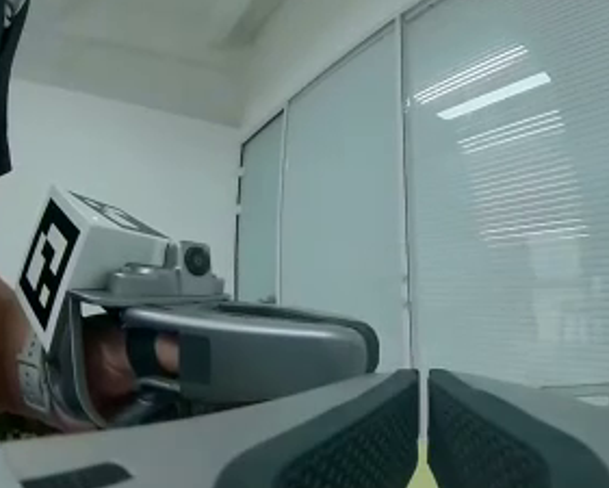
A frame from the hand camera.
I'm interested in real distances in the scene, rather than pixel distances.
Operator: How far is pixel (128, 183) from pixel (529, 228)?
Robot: 109.9 in
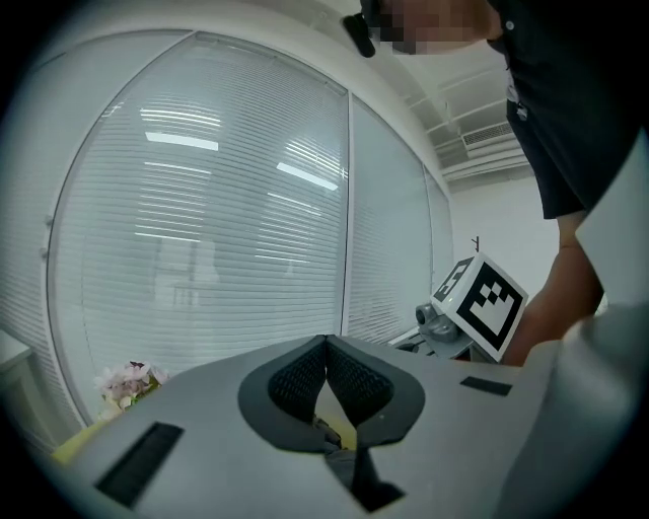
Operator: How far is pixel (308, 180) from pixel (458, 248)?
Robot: 93.8 in
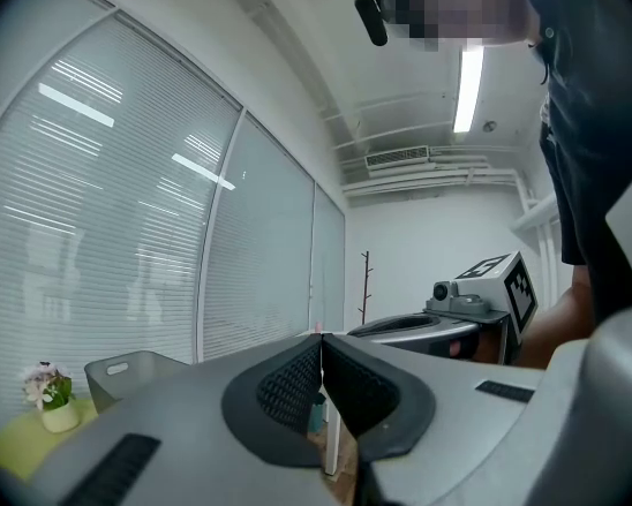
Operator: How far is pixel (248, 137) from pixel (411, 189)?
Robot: 104.8 in
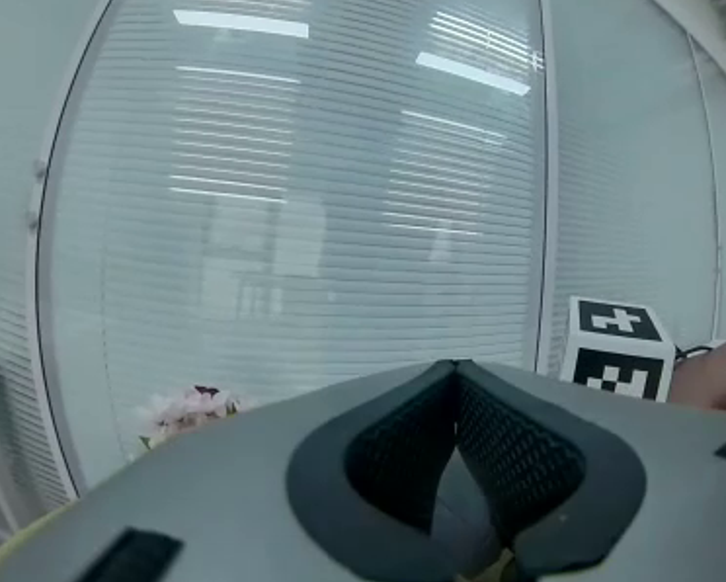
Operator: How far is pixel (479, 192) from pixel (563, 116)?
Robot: 13.7 in
